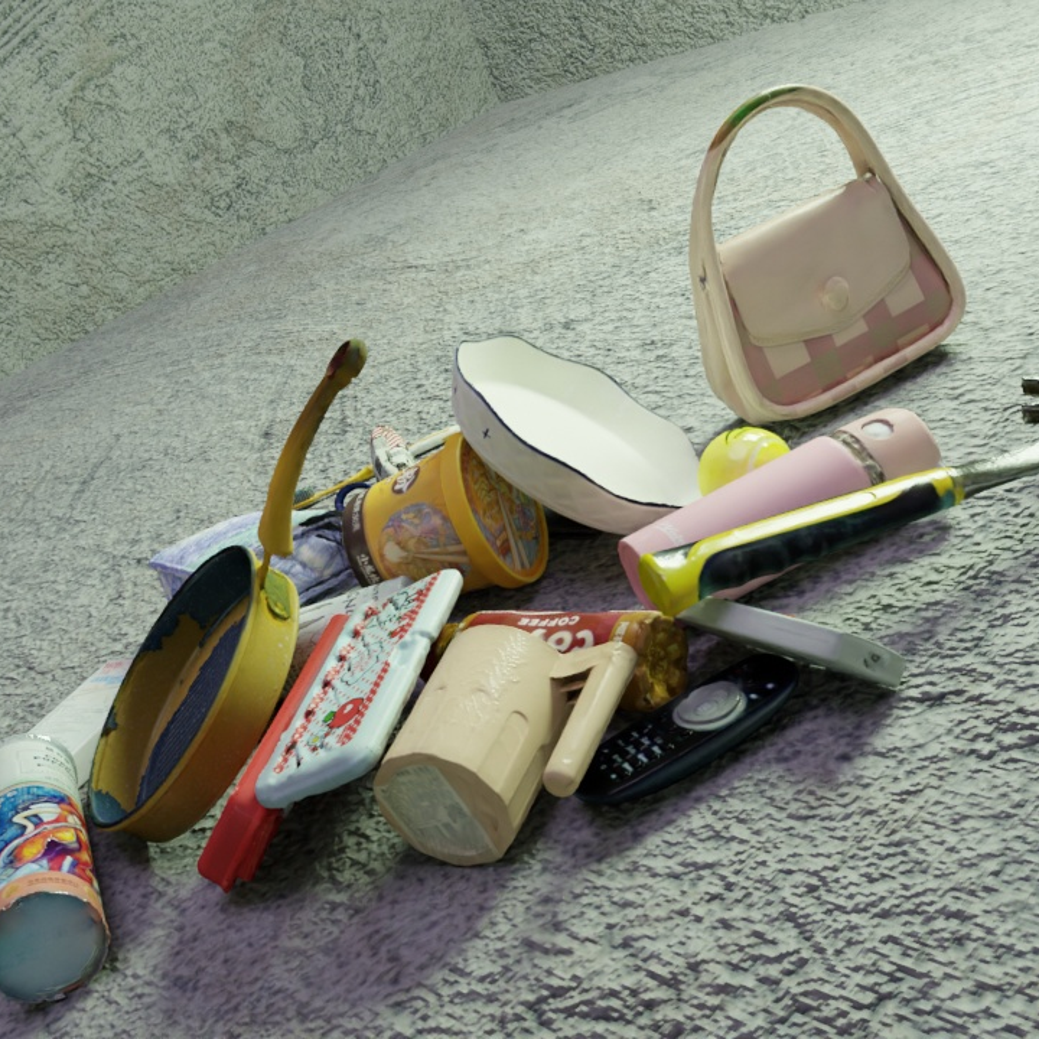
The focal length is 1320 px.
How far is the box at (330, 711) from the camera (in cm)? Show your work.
Edge pixels: (416, 582), (247, 880)
Physical span parallel to the image plane ≈ 20.2 cm
Apparent span = √((416 - 247)² + (880 - 582)²) = 343 px
Depth = focal length × physical span / apparent span = 1320 × 20.2 / 343 = 77.7 cm
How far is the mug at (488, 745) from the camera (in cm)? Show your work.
Edge pixels: (549, 643), (427, 855)
Physical span parallel to the image plane ≈ 12.9 cm
Apparent span = √((549 - 427)² + (855 - 643)²) = 245 px
Depth = focal length × physical span / apparent span = 1320 × 12.9 / 245 = 69.5 cm
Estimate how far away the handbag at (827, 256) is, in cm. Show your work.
Edge pixels: (799, 85), (799, 419)
Physical span parallel to the image plane ≈ 25.0 cm
Apparent span = 419 - 85 = 334 px
Depth = focal length × physical span / apparent span = 1320 × 25.0 / 334 = 98.8 cm
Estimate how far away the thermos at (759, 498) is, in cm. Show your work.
Edge pixels: (626, 576), (926, 427)
Physical span parallel to the image plane ≈ 20.5 cm
Apparent span = √((926 - 626)² + (576 - 427)²) = 335 px
Depth = focal length × physical span / apparent span = 1320 × 20.5 / 335 = 80.8 cm
